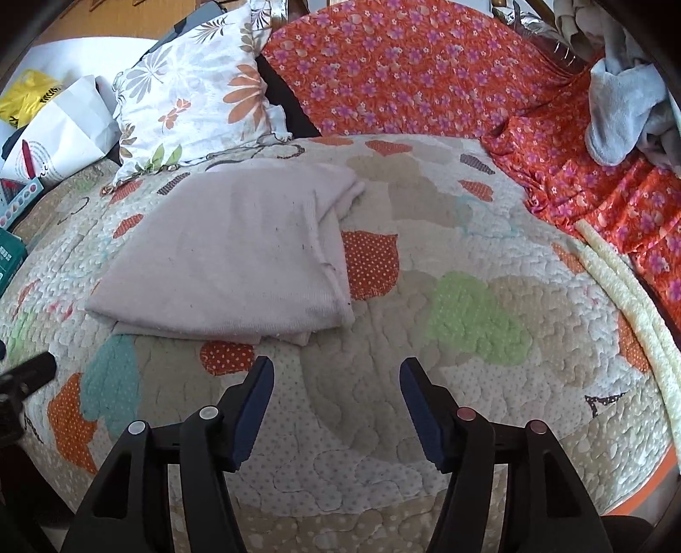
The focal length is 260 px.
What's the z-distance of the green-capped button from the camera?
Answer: not found
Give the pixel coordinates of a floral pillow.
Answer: (196, 98)
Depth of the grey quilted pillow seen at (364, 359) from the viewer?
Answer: not in view
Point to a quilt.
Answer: (468, 255)
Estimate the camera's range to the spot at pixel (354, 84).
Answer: 0.444 m
